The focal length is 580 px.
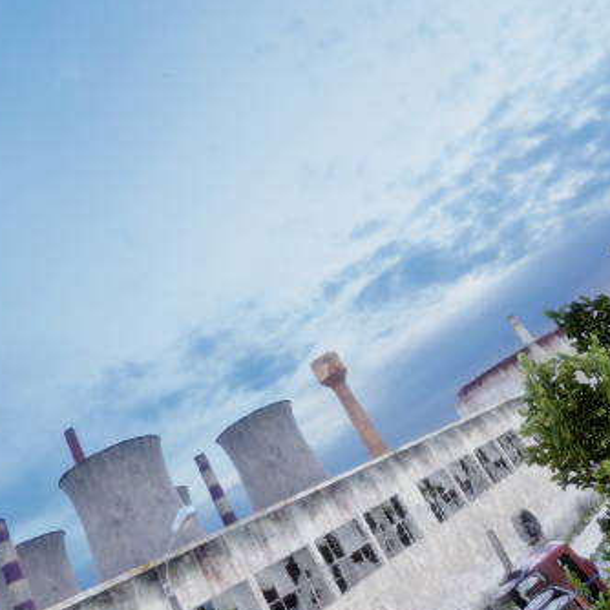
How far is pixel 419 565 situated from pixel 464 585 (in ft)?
11.0

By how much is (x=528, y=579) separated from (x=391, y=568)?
24.8ft

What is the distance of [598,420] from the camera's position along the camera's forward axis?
10.6 m

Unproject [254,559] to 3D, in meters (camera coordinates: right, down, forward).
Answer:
(-2.26, 10.84, 24.01)

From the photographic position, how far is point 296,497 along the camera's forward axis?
2717 cm

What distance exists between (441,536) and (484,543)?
155 inches

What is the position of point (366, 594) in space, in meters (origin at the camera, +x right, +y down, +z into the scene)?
(2.58, 13.48, 26.91)

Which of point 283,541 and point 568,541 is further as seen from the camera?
point 568,541

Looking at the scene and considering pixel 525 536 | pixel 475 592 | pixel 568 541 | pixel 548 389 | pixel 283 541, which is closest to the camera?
pixel 548 389

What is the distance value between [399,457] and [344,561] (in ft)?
72.9

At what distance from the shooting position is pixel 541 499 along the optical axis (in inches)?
1701

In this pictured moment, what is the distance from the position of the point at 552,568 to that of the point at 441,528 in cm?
922

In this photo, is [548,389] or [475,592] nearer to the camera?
[548,389]

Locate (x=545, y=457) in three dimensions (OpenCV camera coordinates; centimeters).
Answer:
(404, 273, 1063)

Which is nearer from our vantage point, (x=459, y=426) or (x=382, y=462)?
(x=382, y=462)

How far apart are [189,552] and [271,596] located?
118 feet

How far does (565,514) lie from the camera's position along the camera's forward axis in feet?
145

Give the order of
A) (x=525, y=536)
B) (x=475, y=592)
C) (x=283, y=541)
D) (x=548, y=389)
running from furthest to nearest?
(x=525, y=536) > (x=475, y=592) > (x=283, y=541) > (x=548, y=389)

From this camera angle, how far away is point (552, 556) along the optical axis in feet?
82.3

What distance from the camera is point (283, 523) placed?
26.3 m

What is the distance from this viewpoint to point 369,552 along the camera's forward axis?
51.3 meters

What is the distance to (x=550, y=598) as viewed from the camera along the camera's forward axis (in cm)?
2084

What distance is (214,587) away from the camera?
22.0 meters
